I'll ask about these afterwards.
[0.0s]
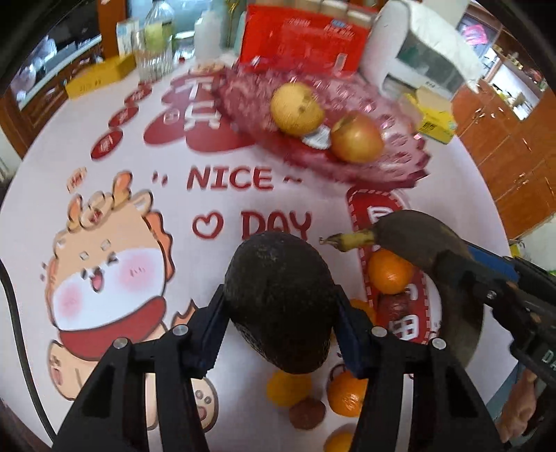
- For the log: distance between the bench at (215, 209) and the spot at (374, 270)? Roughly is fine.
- 16 centimetres
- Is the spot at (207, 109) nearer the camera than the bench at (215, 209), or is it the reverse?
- The bench at (215, 209)
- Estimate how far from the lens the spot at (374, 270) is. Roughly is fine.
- 18 centimetres
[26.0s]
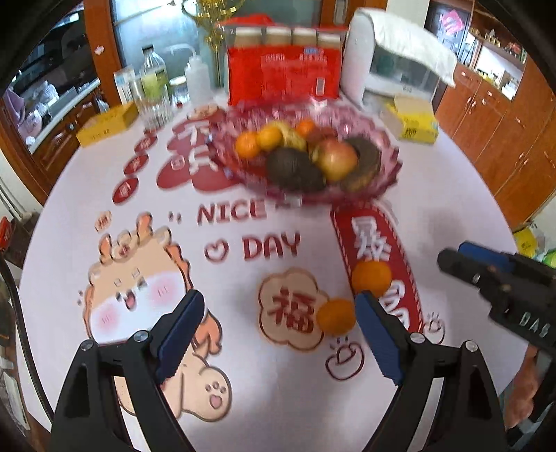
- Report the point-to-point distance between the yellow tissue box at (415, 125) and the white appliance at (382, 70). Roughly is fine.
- 16 centimetres
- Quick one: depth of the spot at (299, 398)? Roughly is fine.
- 17 centimetres
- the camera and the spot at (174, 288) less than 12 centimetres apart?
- No
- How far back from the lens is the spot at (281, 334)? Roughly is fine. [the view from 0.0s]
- 9 centimetres
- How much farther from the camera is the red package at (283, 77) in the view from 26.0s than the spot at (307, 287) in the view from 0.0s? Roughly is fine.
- 29 centimetres
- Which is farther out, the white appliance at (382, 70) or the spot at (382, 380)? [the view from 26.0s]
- The white appliance at (382, 70)
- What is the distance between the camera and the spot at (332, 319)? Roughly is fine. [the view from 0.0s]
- 10 centimetres
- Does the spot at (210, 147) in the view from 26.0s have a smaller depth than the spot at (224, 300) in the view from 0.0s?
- No
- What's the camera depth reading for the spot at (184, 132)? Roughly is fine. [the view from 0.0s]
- 24 centimetres
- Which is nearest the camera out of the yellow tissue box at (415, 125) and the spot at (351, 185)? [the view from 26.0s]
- The spot at (351, 185)
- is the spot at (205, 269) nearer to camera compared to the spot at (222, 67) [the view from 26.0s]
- Yes
